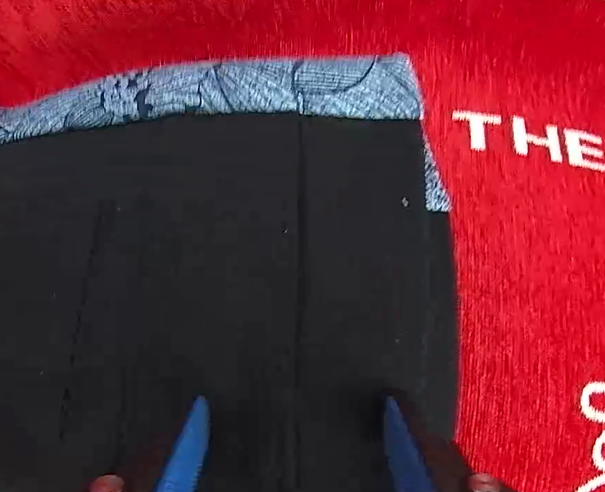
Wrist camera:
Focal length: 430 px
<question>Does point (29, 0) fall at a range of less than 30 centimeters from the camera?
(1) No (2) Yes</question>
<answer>(2) Yes</answer>
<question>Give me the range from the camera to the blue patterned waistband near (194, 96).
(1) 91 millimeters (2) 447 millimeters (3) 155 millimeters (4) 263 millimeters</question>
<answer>(3) 155 millimeters</answer>
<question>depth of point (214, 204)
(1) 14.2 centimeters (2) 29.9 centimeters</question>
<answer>(1) 14.2 centimeters</answer>
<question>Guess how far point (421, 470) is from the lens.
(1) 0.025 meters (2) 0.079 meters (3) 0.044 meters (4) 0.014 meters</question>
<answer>(2) 0.079 meters</answer>
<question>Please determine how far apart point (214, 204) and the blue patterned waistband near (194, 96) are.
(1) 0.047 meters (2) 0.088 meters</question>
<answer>(1) 0.047 meters</answer>
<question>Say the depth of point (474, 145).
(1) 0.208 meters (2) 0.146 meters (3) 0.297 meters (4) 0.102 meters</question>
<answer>(1) 0.208 meters</answer>
